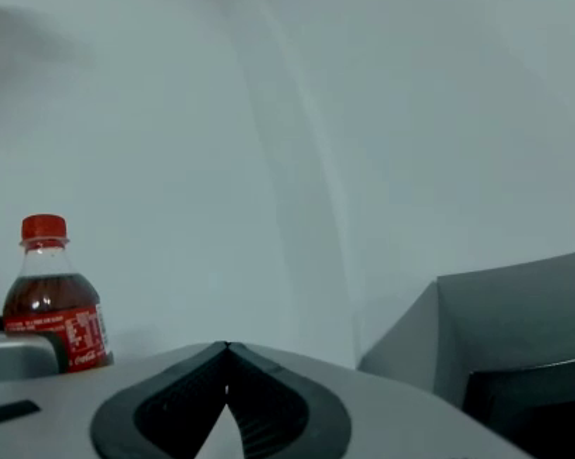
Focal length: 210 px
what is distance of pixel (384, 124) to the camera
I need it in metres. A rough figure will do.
0.45 metres
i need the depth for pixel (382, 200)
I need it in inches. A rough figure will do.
18 inches
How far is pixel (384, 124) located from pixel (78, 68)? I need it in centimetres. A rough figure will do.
61 centimetres
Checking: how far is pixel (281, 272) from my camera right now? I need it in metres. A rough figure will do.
0.52 metres
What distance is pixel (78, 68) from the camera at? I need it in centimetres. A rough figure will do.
20 centimetres
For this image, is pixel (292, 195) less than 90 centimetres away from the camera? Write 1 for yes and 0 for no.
1
